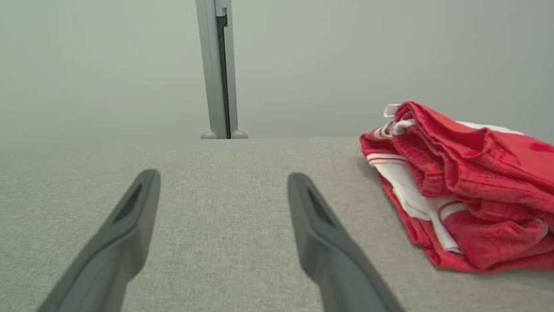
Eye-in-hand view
For the log: distance between the spot at (52, 42) and the garment at (501, 186) in cm? Answer: Around 79.5 cm.
Tell which is farther away: the spot at (225, 215) or the garment at (501, 186). Answer: The spot at (225, 215).
How far does the spot at (230, 181) sit from the spot at (259, 294) in cm? Answer: Around 14.0 cm.
checking depth order, the spot at (259, 294) or the spot at (385, 203) nearer the camera? Answer: The spot at (259, 294).
What is the depth value of the spot at (332, 36) in cm? Answer: Around 65.3 cm.
What's the distance from my viewpoint to the spot at (52, 42) in cm? Answer: Around 64.1 cm.
